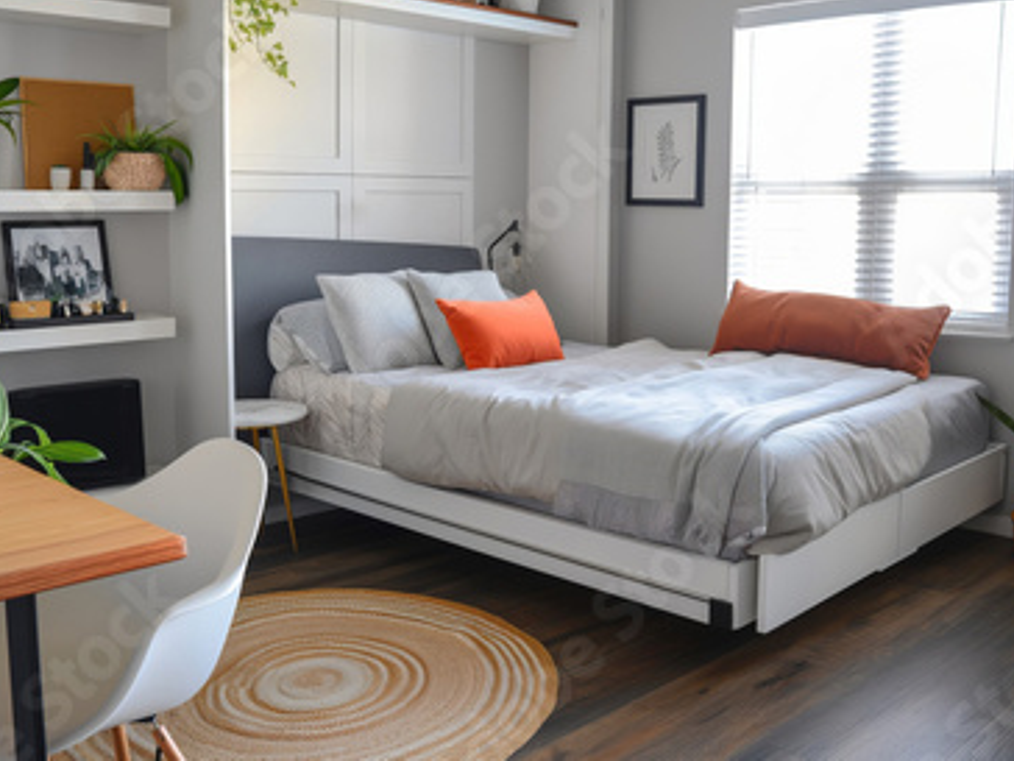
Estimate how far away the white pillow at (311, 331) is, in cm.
430.5
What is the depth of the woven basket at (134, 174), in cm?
380.9
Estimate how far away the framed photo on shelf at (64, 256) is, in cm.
383.4
